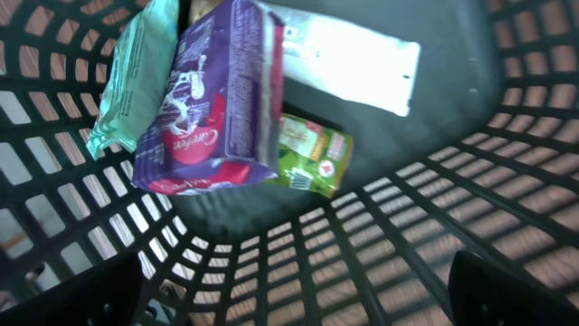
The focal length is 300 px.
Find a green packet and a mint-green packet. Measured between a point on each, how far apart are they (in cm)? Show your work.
Green packet: at (317, 148), depth: about 26.4 cm
Mint-green packet: at (131, 100), depth: about 19.4 cm
Offset in the image plane: about 13.2 cm
Depth offset = 26.4 - 19.4 = 7.0 cm
Total distance = sqrt(offset in the image plane^2 + depth offset^2) = sqrt(13.2^2 + 7.0^2) = 14.9 cm
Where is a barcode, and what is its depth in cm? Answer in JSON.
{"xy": [300, 179], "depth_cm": 27.5}
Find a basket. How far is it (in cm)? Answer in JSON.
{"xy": [338, 262], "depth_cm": 22.7}
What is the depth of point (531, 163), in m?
0.216
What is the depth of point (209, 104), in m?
0.183
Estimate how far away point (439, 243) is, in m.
0.196
